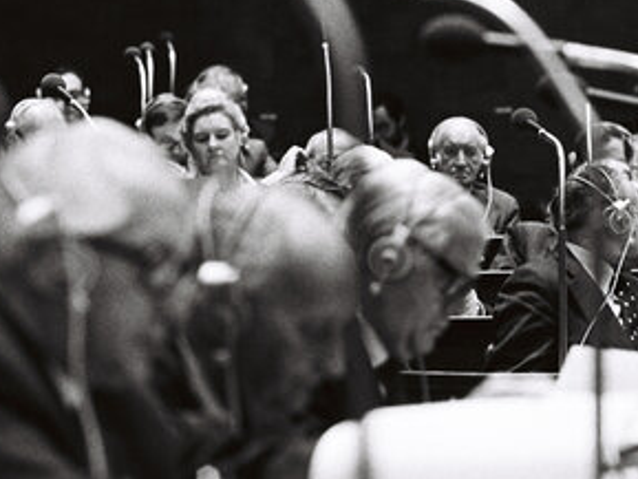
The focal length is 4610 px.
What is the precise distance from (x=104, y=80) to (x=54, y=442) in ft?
66.5

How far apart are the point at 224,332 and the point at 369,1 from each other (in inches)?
817

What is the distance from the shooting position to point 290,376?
5240mm

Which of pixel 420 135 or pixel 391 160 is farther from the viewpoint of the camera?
pixel 420 135

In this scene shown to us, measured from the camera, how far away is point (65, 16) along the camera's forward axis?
80.6 feet

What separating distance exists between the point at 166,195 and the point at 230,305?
573 mm

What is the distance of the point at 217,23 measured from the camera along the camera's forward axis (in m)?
25.6

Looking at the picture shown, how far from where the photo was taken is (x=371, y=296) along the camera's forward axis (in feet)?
23.1

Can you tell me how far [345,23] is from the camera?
11.7ft

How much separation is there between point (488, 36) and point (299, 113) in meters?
20.3

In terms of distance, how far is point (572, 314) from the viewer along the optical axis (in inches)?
486

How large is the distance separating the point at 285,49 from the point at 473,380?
46.3 feet

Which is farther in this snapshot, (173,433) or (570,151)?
(570,151)

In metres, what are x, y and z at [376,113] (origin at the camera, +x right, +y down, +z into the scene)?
(0.27, -0.58, 21.37)

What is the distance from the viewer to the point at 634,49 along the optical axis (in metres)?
26.4

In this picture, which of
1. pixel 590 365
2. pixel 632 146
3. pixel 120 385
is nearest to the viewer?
pixel 120 385

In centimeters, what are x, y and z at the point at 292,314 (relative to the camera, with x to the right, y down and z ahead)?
(-3, 8, 519)

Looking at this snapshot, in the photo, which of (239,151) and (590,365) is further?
(239,151)

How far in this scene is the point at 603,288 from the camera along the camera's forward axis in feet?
40.2

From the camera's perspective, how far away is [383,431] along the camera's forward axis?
513cm

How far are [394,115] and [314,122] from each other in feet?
11.7

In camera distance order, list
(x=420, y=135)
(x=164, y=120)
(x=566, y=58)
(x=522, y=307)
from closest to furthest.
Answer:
(x=566, y=58)
(x=522, y=307)
(x=164, y=120)
(x=420, y=135)

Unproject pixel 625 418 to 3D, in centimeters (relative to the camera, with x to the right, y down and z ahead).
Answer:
(40, 23, 594)
